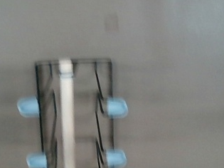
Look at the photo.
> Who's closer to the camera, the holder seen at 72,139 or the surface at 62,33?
The holder seen at 72,139.
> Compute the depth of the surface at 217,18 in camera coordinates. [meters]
0.478 meters.
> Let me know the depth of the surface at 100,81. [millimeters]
480 millimeters.
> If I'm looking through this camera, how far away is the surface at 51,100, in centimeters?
47.9 centimeters.
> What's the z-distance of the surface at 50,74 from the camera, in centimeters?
47.1 centimeters.
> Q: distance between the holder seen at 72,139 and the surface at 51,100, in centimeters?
18.3 centimeters.
